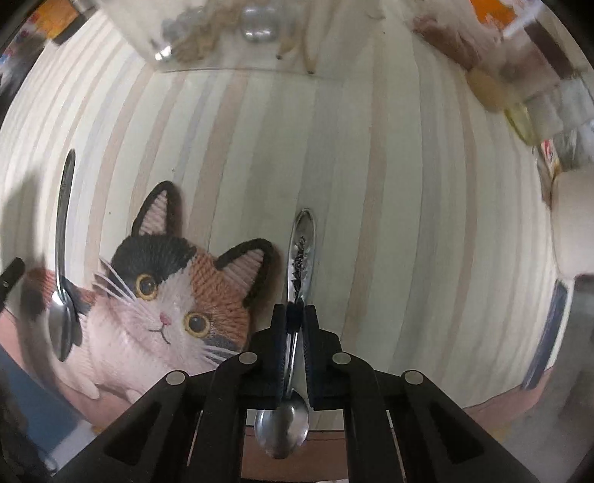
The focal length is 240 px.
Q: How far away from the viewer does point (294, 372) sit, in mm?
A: 113 millimeters
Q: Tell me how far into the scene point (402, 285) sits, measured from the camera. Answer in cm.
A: 12 centimeters
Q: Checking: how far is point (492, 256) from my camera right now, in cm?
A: 13 centimeters
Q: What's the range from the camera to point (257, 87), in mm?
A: 115 millimeters
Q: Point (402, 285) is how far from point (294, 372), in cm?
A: 8 centimeters
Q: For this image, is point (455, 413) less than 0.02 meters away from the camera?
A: nope
